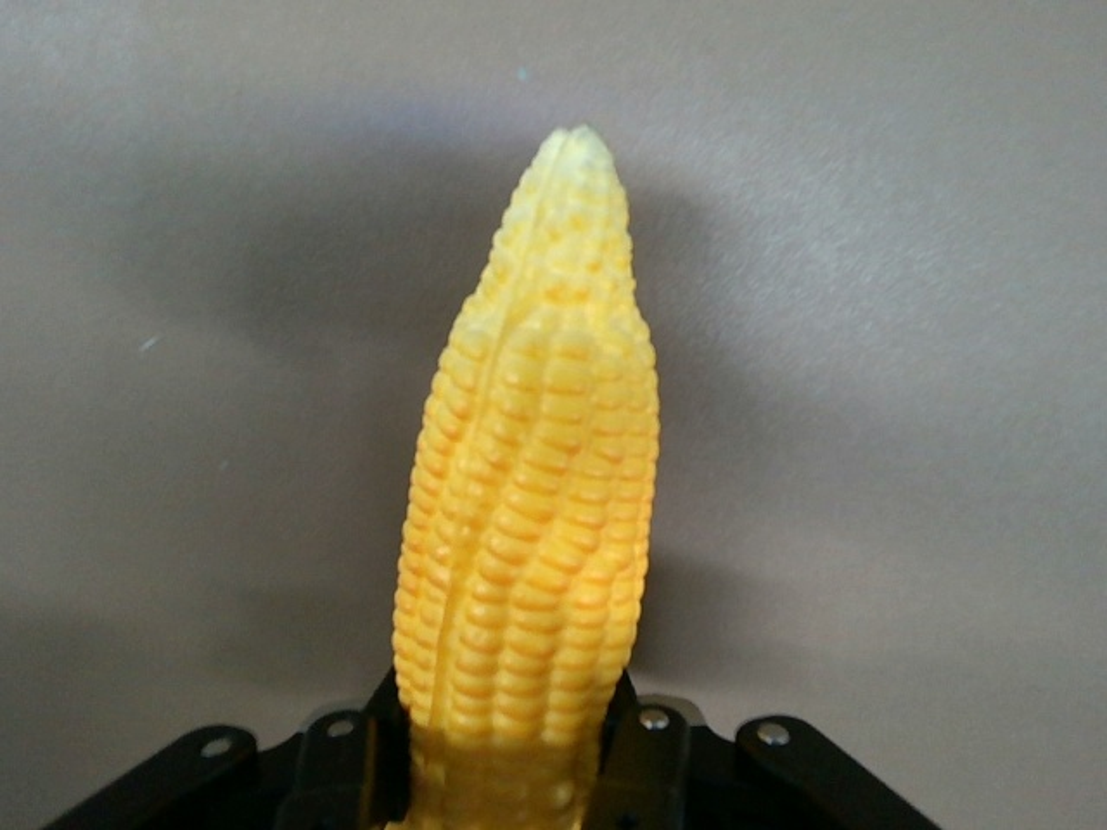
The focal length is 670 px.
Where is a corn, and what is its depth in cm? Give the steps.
Position in the image: (537, 450)
Edges: (415, 469), (650, 495)
Size in pixels = sqrt((650 - 415)**2 + (495 - 469)**2) = 236 px
Physical size ~ 3.8 cm
Depth = focal length * physical size / size in pixels = 670 * 3.8 / 236 = 10.8 cm
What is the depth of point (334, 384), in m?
0.146
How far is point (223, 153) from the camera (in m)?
0.136
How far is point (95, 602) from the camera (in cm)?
16.3
